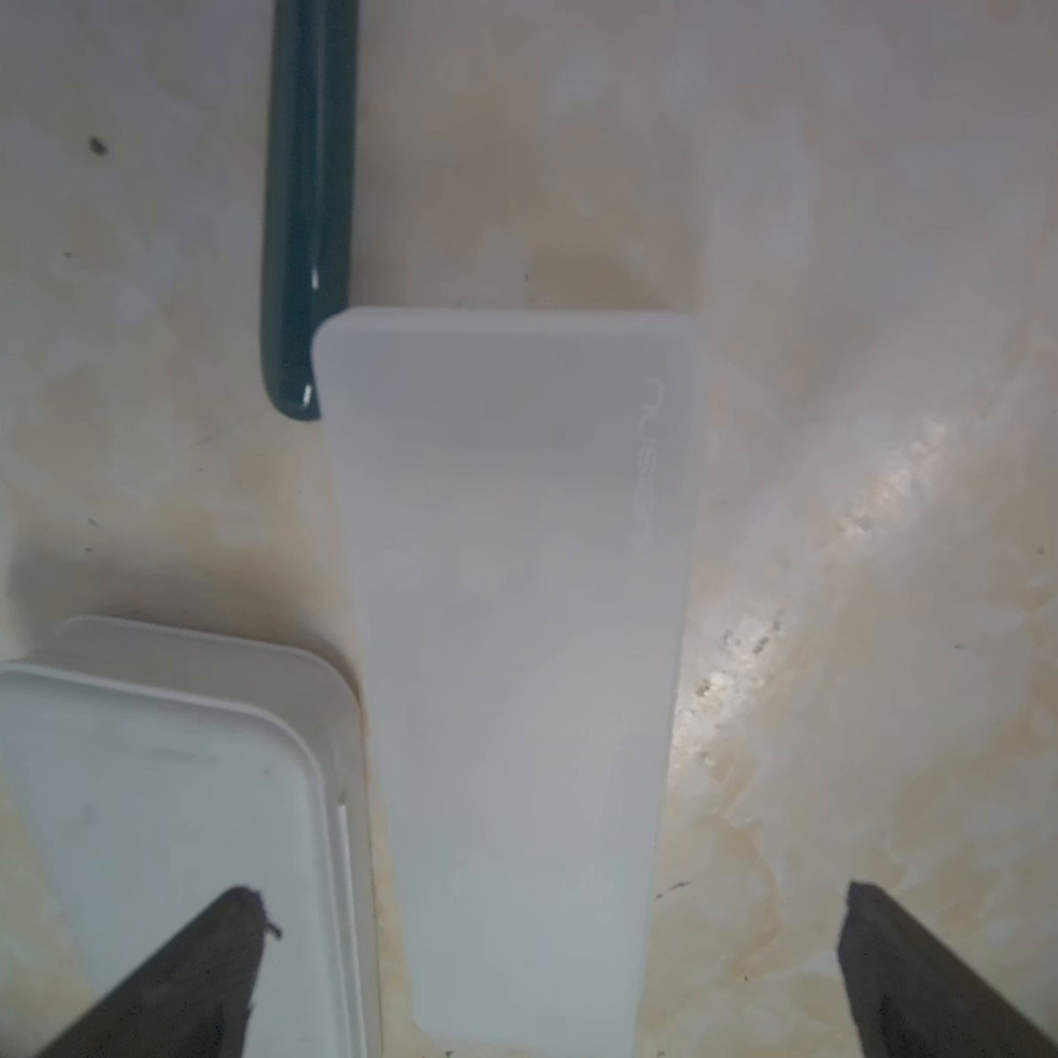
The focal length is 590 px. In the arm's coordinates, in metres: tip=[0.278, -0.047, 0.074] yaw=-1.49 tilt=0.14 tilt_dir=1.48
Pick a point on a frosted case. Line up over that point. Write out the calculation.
Frosted case: at (517, 595)
Where the gripper would land: (593, 660)
Gap right in the image ~ -0.020 m
Gap up in the image ~ 0.016 m
Image right, in the arm's axes = (cos(yaw), sin(yaw)) = (cos(-1.49), sin(-1.49)) = (0.081, -0.997)
Image up, in the arm's axes = (-sin(yaw), cos(yaw)) = (0.997, 0.081)
Move = gap right * image right + gap up * image up = -0.020 * (0.081, -0.997) + 0.016 * (0.997, 0.081) = (0.014, 0.021) m
Goal = tip + move = (0.278, -0.047) + (0.014, 0.021) = (0.292, -0.026) m
Distance to move = sqrt(0.014**2 + 0.021**2) = 0.025 m
Lined up to begin with (within 0.02 m)? 0.025 >= 0.02, so no
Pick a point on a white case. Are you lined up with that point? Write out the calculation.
White case: at (159, 786)
Where the gripper would land: (593, 660)
Gap right in the image ~ -0.109 m
Gap up in the image ~ -0.028 m
Image right, in the arm's axes = (cos(yaw), sin(yaw)) = (cos(-1.49), sin(-1.49)) = (0.081, -0.997)
Image up, in the arm's axes = (-sin(yaw), cos(yaw)) = (0.997, 0.081)
Move = gap right * image right + gap up * image up = -0.109 * (0.081, -0.997) + (-0.028) * (0.997, 0.081) = (-0.037, 0.106) m
Goal = tip + move = (0.278, -0.047) + (-0.037, 0.106) = (0.241, 0.059) m
Distance to move = sqrt((-0.037)**2 + 0.106**2) = 0.112 m
Lined up (within 0.02 m)? 0.112 >= 0.02, so no
